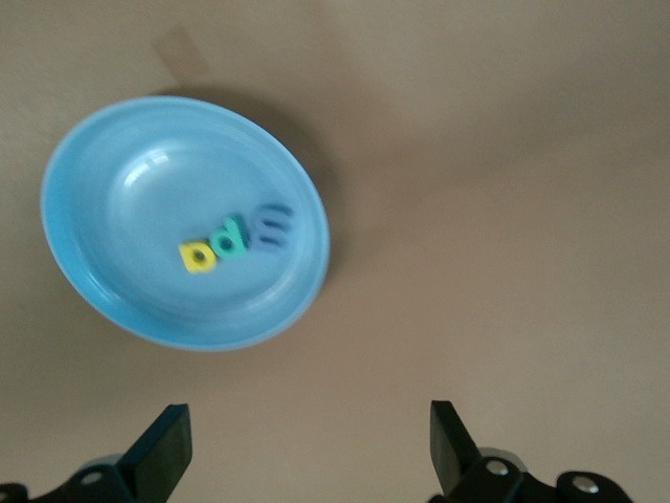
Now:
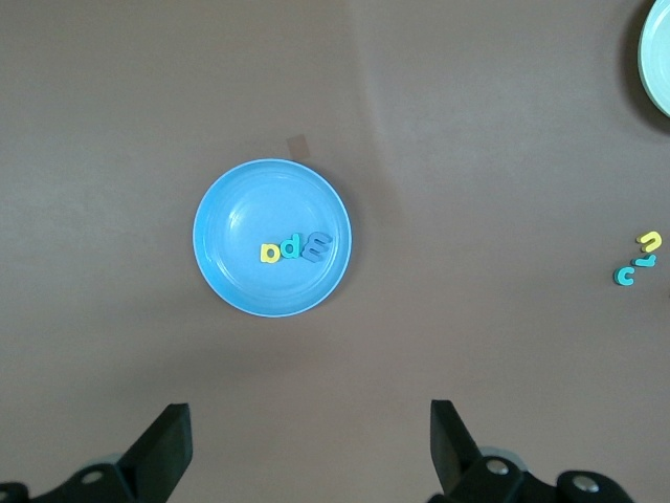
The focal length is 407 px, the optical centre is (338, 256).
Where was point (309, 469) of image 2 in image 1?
[336, 476]
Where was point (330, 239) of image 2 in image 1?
[288, 212]
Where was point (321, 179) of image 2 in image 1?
[241, 118]
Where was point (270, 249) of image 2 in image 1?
[196, 251]
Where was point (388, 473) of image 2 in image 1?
hidden
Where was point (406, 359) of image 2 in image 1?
[441, 348]
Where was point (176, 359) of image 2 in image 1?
[124, 407]
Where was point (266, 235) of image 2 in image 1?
[181, 227]
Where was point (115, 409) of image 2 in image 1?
[76, 467]
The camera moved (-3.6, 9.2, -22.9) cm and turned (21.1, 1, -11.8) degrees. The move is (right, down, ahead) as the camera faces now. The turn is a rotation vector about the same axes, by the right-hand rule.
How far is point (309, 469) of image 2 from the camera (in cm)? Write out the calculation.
In image 1: (336, 476)
Lens distortion: small
Without the rotation = (336, 476) rotated by (-21.1, -1, 11.8) degrees = (247, 723)
Shift in y = 723 - 469 = 254 px
Pixels from centre = 723 - 256 = 467 px
Depth = (focal length * move down - pixels from centre * move ahead) / shift = (407 * 9.2 - 467 * (-22.9)) / 254 = (3744.4 - (-10694.3)) / 254 = 14438.7 / 254 = 56.8 cm
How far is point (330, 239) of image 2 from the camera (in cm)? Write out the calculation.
In image 1: (288, 212)
Lens distortion: small
Without the rotation = (288, 212) rotated by (-21.1, -1, 11.8) degrees = (274, 353)
Shift in y = 353 - 239 = 114 px
Pixels from centre = 353 - 256 = 97 px
Depth = (focal length * move down - pixels from centre * move ahead) / shift = (407 * 9.2 - 97 * (-22.9)) / 114 = (3744.4 - (-2221.3)) / 114 = 5965.7 / 114 = 52.3 cm
